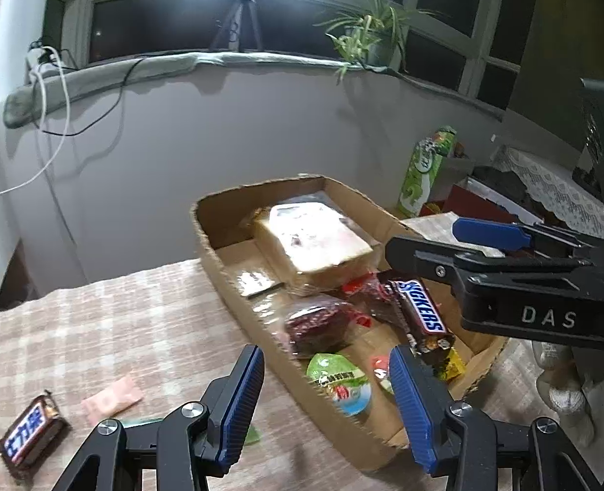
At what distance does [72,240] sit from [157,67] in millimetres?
411

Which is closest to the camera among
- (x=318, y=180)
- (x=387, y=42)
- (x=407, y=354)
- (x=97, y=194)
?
(x=407, y=354)

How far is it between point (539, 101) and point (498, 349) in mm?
1296

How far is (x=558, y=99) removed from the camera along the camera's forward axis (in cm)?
90.6

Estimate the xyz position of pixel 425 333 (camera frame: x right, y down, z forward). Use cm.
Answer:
(8.5, 6.0, 18.9)

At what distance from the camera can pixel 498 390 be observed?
0.194 meters

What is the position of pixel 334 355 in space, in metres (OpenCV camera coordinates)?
(0.021, 0.074, 0.191)

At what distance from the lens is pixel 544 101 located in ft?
2.884

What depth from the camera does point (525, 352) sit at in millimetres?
227

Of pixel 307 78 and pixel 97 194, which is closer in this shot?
pixel 97 194

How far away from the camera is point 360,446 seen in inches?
4.95

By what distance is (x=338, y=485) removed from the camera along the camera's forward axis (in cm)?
13.7

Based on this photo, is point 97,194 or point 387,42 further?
point 387,42

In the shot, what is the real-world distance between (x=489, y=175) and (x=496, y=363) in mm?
940

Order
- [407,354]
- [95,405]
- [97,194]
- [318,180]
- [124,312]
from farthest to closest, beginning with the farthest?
[97,194] → [318,180] → [124,312] → [95,405] → [407,354]

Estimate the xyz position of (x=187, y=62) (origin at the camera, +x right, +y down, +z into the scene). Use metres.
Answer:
(-0.222, -0.349, 0.468)

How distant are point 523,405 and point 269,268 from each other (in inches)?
10.54

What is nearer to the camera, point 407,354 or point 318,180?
point 407,354

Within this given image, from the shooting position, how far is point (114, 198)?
554 millimetres

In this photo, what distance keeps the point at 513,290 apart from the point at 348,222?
0.733 ft

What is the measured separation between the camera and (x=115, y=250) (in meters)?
0.614

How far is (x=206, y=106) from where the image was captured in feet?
1.789

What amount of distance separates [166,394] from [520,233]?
0.845ft
